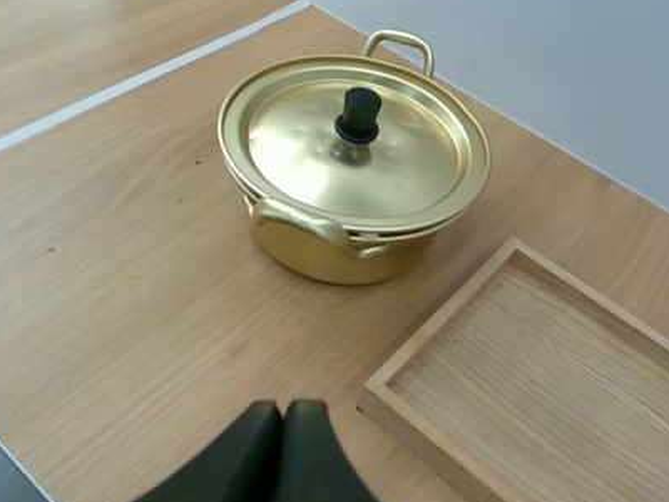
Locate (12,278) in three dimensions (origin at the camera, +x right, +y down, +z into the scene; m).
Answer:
(-0.190, 0.016, 0.389)

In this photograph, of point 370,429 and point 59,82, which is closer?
point 370,429

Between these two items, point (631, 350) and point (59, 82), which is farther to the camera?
point (59, 82)

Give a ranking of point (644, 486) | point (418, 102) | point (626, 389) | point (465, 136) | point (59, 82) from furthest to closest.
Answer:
point (59, 82) → point (418, 102) → point (465, 136) → point (626, 389) → point (644, 486)

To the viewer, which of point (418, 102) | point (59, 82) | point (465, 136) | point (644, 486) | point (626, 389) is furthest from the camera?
point (59, 82)

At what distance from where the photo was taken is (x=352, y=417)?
1.171 ft

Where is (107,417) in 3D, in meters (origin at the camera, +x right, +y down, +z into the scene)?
(-0.117, 0.087, 0.340)

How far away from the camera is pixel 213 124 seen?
50.4cm

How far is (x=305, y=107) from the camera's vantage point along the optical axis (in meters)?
0.415

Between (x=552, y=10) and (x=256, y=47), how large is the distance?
0.254 meters

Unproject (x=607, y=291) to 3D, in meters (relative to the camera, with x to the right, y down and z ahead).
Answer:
(0.190, 0.029, 0.441)

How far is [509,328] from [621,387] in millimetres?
74

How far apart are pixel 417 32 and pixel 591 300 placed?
297 millimetres

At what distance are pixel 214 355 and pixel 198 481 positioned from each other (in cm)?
29.6

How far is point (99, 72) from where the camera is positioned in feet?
1.736

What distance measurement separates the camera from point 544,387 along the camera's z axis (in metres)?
0.374

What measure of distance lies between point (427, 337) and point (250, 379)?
10.3 cm

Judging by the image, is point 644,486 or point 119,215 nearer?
point 644,486

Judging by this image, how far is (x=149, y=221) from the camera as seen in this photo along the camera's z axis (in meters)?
0.431

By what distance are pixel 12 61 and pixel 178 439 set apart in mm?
357

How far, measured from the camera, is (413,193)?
0.377m

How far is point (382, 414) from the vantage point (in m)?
0.347

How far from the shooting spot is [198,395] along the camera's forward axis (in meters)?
0.354
